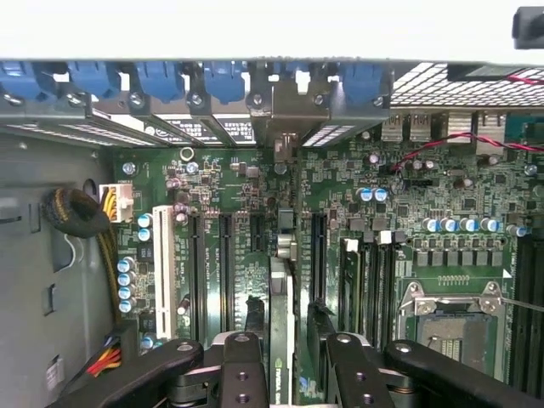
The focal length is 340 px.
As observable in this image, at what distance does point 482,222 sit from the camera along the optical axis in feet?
0.746

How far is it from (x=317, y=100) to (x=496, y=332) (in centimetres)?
22.6

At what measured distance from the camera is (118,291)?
228 millimetres

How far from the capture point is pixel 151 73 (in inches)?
3.83

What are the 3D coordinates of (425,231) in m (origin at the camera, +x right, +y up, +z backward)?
(0.105, -0.016, -0.228)

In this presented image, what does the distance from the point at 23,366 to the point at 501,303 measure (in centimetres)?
28.5

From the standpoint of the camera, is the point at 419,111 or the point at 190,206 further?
the point at 190,206

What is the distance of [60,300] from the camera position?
0.176 metres

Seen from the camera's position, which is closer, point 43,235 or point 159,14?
point 159,14

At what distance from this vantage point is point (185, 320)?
0.746 ft

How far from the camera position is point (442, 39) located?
0.072 meters

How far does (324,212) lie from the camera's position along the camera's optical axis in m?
0.225

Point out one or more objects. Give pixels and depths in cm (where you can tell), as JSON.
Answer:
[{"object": "green motherboard", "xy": [237, 213], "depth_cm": 22.4}, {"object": "gpu", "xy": [282, 328]}, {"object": "open CPU socket", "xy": [450, 328], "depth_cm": 23.1}]

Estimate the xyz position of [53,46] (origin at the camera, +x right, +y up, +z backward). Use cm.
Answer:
(-4.6, 3.4, -6.9)

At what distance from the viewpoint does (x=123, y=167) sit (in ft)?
0.717

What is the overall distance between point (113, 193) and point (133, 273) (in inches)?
2.31

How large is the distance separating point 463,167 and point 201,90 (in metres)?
0.191

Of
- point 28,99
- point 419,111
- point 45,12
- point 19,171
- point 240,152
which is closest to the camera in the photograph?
point 45,12
